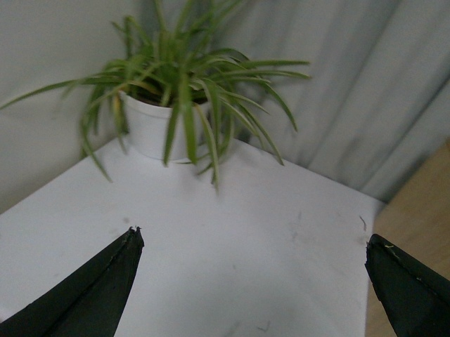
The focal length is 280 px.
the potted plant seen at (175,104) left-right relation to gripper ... Left.
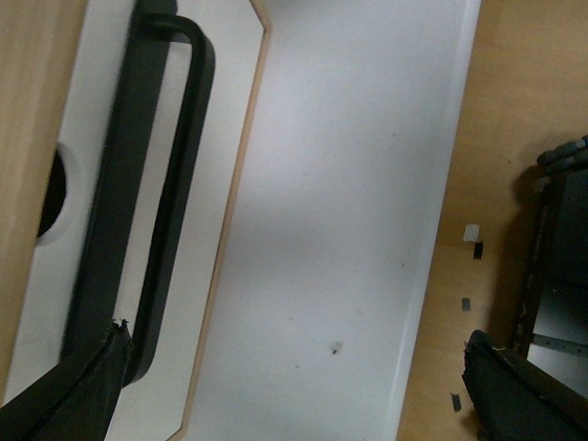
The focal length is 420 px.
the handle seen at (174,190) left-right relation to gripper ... Left.
